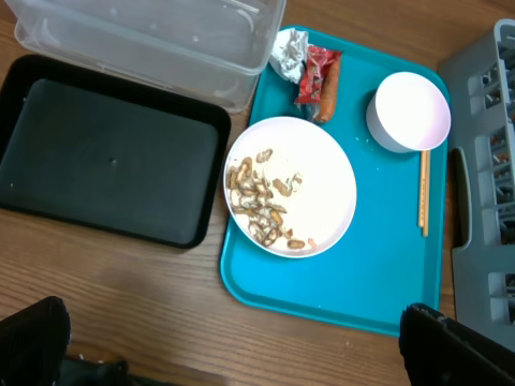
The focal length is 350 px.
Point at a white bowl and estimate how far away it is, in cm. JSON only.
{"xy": [310, 154], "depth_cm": 47.7}
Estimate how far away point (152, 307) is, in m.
0.41
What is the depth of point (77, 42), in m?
0.44
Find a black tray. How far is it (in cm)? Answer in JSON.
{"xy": [100, 150], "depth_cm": 44.1}
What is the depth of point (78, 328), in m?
0.39
